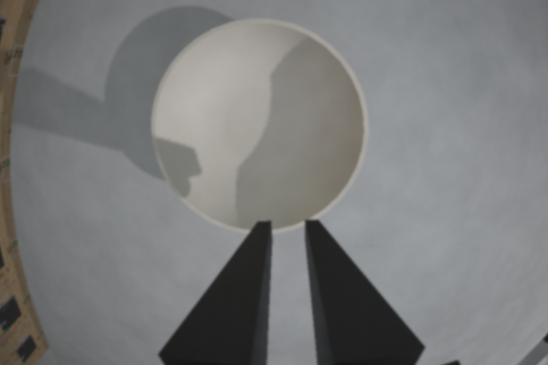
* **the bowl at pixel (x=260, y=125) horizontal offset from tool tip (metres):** 0.020 to the left
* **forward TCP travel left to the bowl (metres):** 0.059
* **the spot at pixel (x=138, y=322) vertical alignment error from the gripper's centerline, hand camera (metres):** 0.192 down
